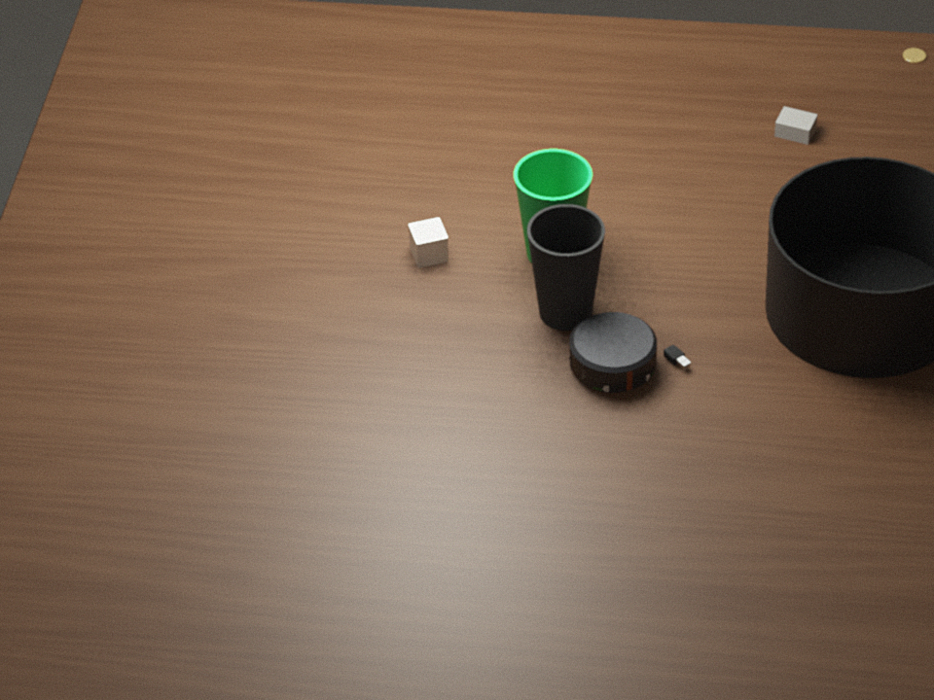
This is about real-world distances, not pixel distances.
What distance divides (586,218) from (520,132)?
0.930 ft

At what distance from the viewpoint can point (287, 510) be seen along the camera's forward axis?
7.815 ft

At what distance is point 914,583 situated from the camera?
2.301 meters

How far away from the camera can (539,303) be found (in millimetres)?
2541

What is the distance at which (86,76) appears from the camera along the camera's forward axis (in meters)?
2.860

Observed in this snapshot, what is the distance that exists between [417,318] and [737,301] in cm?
32.1

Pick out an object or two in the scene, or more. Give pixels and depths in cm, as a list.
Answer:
- plug (676,357): 250.2 cm
- cup (565,262): 247.0 cm

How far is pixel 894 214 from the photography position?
2587 millimetres

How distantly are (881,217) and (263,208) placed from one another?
64.0 centimetres

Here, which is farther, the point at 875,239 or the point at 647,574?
the point at 875,239

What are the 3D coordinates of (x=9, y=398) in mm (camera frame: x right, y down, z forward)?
(-445, 47, 2497)

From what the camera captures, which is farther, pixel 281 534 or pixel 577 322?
pixel 577 322

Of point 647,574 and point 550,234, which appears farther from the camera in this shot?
point 550,234

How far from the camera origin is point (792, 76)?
2.830 m

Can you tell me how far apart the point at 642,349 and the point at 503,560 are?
0.903 ft

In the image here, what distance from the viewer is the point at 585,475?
2.405 metres

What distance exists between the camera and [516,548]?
2.342 meters

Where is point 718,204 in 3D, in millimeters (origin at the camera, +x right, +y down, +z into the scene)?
(262, -152, 2679)
